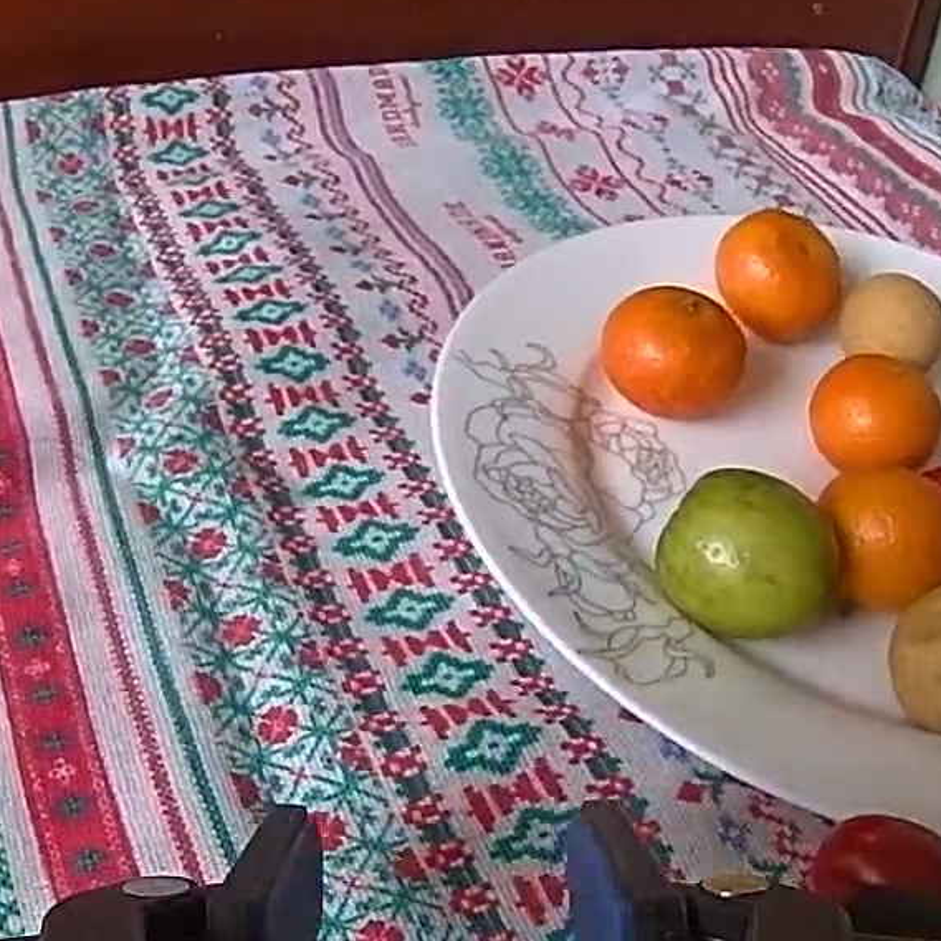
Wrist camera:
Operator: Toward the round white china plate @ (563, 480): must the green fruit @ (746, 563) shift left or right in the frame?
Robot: left
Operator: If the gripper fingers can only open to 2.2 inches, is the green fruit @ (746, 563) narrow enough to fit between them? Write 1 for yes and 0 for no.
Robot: 1
